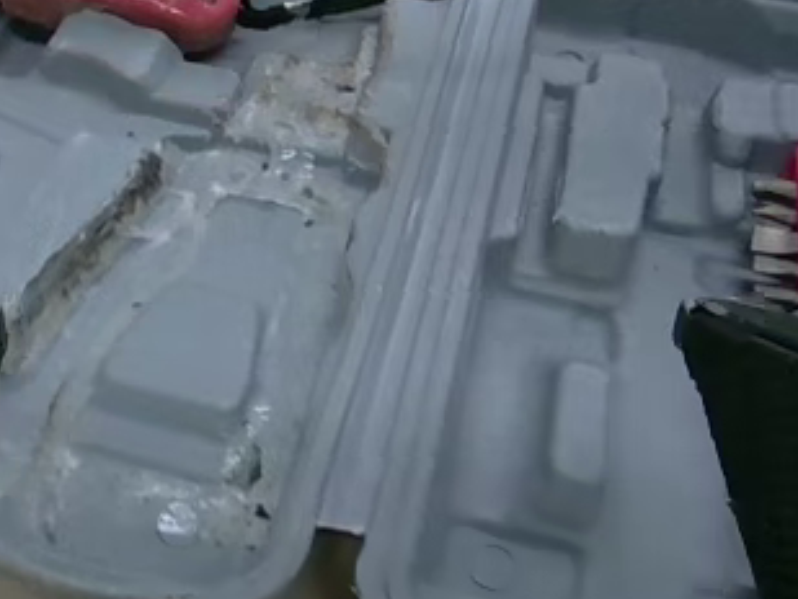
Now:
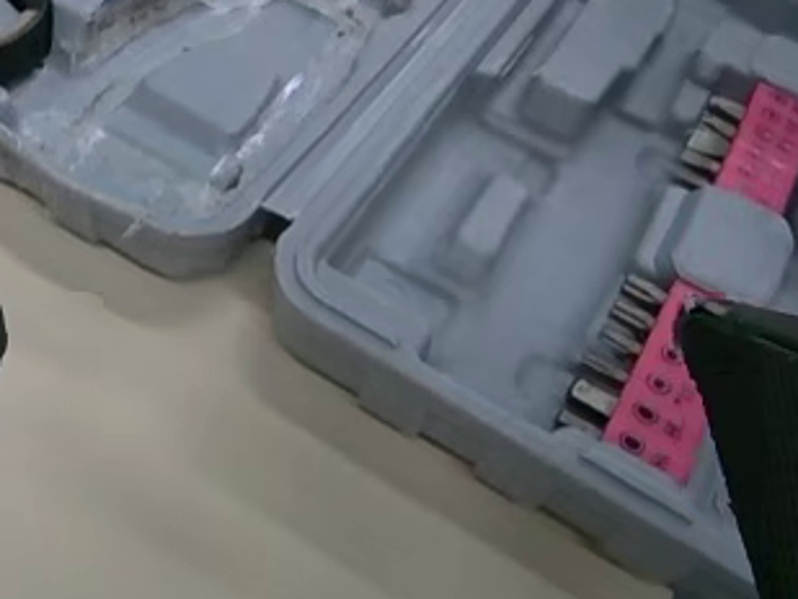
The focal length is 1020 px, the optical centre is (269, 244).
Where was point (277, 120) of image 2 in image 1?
[276, 364]
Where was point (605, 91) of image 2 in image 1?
[642, 214]
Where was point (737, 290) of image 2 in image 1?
out of view
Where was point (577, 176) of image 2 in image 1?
[639, 321]
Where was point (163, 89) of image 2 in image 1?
[133, 376]
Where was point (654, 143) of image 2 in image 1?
[706, 249]
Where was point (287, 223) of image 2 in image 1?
[359, 540]
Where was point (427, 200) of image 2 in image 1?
[497, 425]
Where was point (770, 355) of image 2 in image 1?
on the gripper
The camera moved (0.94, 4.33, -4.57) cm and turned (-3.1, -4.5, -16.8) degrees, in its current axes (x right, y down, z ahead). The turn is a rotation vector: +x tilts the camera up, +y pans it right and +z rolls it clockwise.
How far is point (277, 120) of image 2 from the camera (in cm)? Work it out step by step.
In image 1: (276, 364)
Lens distortion: small
Without the rotation = (276, 364) rotated by (3.1, 4.5, 16.8) degrees = (328, 318)
Disparity in y = 318 − 120 = 198 px
Pixels from centre = 318 − 244 = 74 px
Depth = (focal length × move down − pixels from centre × move ahead) ÷ disparity = (1020 × 4.33 − 74 × (-4.57)) ÷ 198 = (4416.6 − (-338.18)) ÷ 198 = 4754.78 ÷ 198 = 24.0 cm
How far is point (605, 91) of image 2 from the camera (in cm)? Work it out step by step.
In image 1: (642, 214)
Lens distortion: small
Without the rotation = (642, 214) rotated by (3.1, 4.5, 16.8) degrees = (735, 282)
Disparity in y = 282 − 91 = 191 px
Pixels from centre = 282 − 244 = 38 px
Depth = (focal length × move down − pixels from centre × move ahead) ÷ disparity = (1020 × 4.33 − 38 × (-4.57)) ÷ 191 = (4416.6 − (-173.66)) ÷ 191 = 4590.26 ÷ 191 = 24.0 cm
